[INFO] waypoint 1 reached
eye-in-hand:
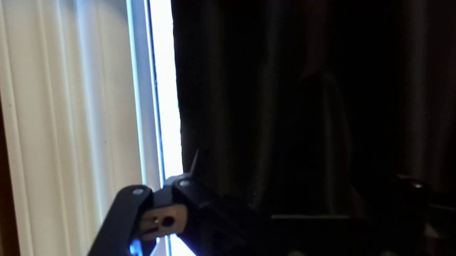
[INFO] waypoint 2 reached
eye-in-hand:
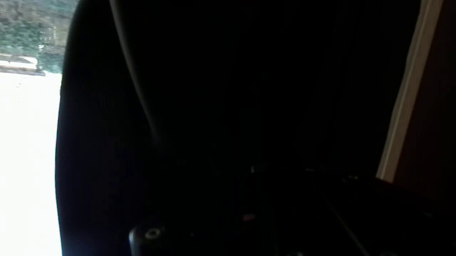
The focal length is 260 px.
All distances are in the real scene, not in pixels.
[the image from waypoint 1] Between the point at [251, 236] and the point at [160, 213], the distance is 49 millimetres.
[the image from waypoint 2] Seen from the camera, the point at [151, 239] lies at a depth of 83 millimetres.
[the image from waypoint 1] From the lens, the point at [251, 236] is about 77 millimetres away.
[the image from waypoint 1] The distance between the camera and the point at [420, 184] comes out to 114 millimetres.
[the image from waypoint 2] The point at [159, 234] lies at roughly 85 millimetres from the camera.
